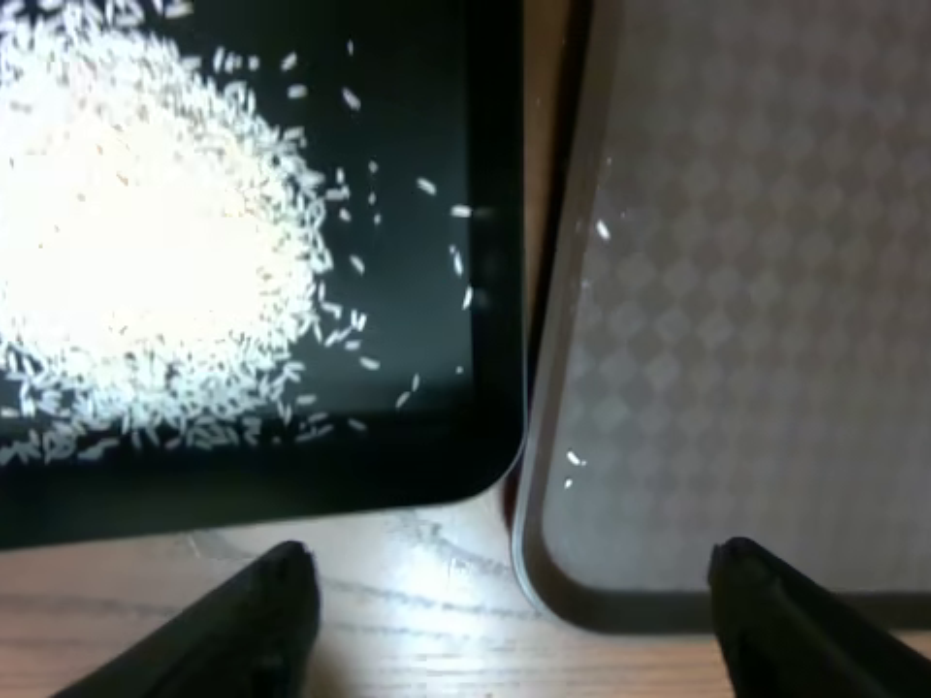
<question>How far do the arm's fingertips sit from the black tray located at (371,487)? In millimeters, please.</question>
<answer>The black tray located at (371,487) is 112 millimeters away.</answer>
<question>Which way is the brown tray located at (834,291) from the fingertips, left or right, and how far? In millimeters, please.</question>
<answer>129 millimeters right, approximately.</answer>
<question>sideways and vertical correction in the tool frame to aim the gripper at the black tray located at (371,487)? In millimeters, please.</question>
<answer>The alignment correction needed for the black tray located at (371,487) in gripper coordinates is 43 millimeters left and 54 millimeters down.</answer>
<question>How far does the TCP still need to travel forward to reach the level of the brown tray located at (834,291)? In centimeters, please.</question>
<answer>Approx. 16 centimeters.</answer>
